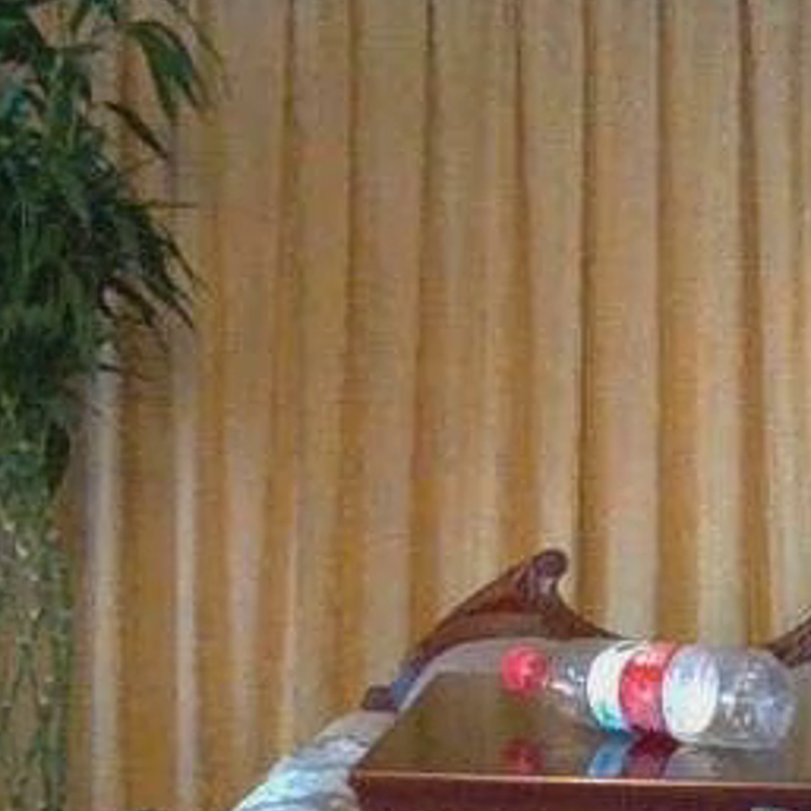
I'm curious how wide the bottle is. Tell me briefly.
Answer:
Approximately 5.8 cm.
Tell me the distance from the viewpoint to the bottle. Tell me briefly.
Answer:
Close to 77.4 cm.
How long is the bottle in actual size? Tell me briefly.
Answer:
Estimated 19.8 cm.
